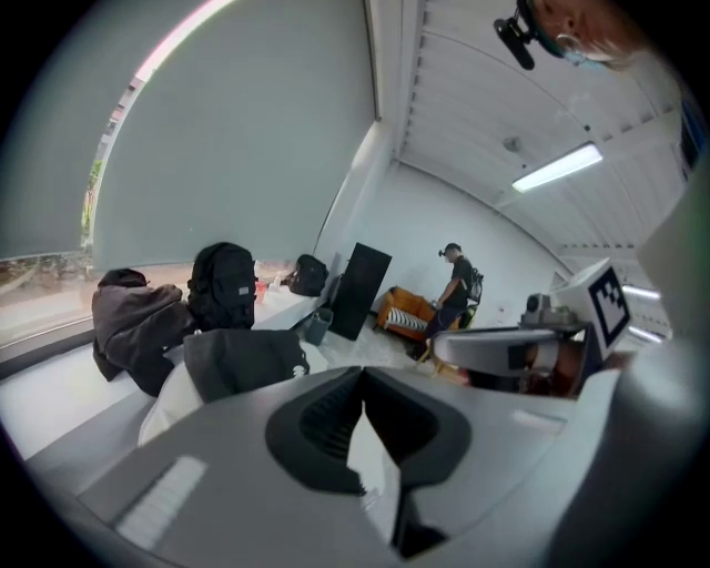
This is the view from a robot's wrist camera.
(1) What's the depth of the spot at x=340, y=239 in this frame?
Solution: 69.8 in.
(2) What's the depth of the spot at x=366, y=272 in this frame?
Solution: 67.6 in.
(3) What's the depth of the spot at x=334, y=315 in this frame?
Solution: 71.5 in.
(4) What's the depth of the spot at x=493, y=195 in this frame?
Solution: 92.2 in.
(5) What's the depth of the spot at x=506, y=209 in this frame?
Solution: 91.3 in.
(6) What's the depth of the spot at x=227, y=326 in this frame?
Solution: 24.5 in.
